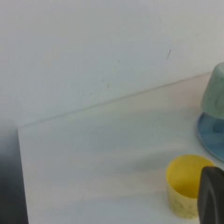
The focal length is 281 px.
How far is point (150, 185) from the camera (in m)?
0.51
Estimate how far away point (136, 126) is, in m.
0.62
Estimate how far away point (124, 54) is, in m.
0.61
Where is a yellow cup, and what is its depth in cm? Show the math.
Location: (187, 186)
Opposite edges: (175, 214), (194, 154)
Apparent size = √((194 − 175)² + (214 − 154)²) = 63 px
True size ≈ 10.2 cm
Depth = focal length × true size / apparent size = 281 × 10.2 / 63 = 45.5 cm
